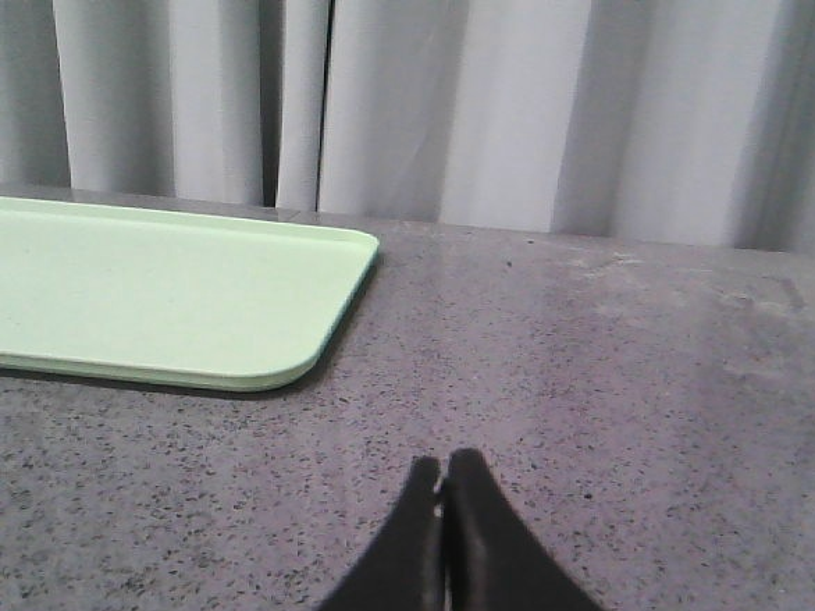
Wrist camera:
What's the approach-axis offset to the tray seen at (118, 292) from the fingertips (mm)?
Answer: 309 mm
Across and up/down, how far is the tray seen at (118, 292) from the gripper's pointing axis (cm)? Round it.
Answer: left 21 cm; down 7 cm
